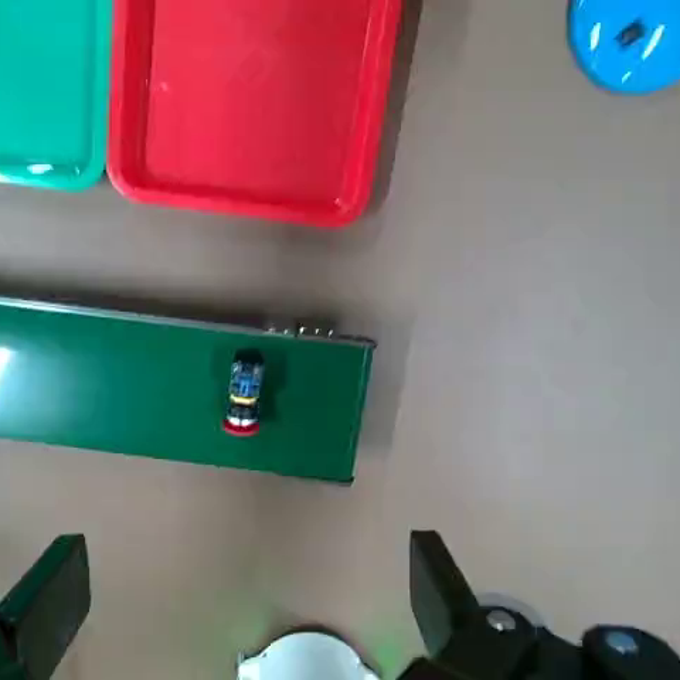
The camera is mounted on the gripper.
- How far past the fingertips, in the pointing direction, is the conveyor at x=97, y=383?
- about 40.7 centimetres
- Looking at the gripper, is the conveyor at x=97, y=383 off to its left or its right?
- left
